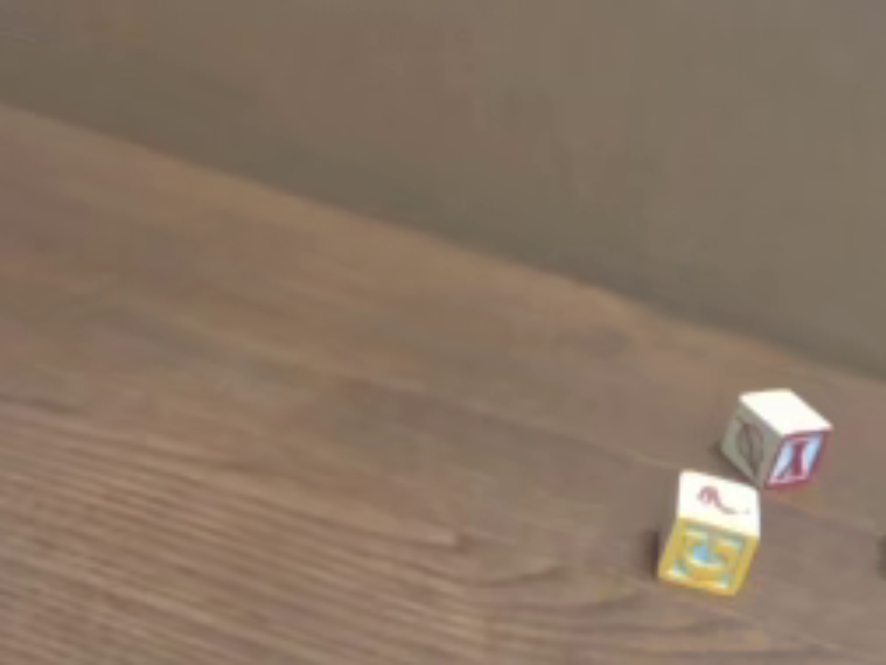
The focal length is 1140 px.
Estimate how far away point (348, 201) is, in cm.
65.4
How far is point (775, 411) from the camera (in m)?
0.48
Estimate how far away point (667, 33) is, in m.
0.57
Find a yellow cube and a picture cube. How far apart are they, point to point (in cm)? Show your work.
Yellow cube: pixel (716, 505), depth ≈ 40.7 cm
Picture cube: pixel (779, 432), depth ≈ 47.5 cm
Offset in the image plane ≈ 4.2 cm
Depth offset = 47.5 - 40.7 = 6.8 cm
Distance = sqrt(offset in the image plane^2 + depth offset^2) = sqrt(4.2^2 + 6.8^2) = 8.0 cm
